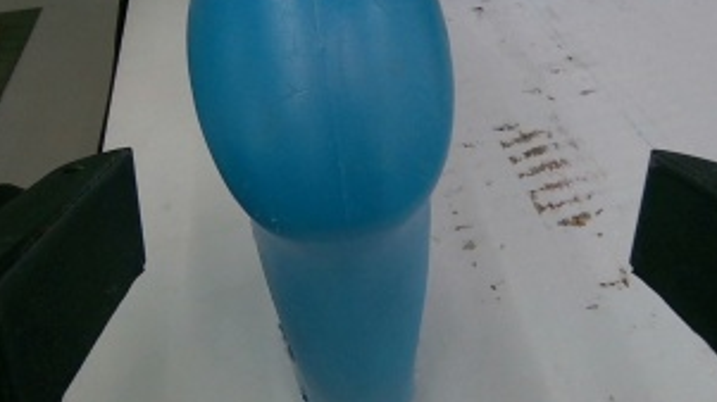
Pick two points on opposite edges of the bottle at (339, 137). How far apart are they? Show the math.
True span ~ 4.4 cm
Endpoints: (206, 137), (449, 137)
Span in the image = 449 - 206 = 243 px
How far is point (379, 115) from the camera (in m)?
0.086
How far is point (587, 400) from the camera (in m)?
0.195
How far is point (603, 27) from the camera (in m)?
0.349
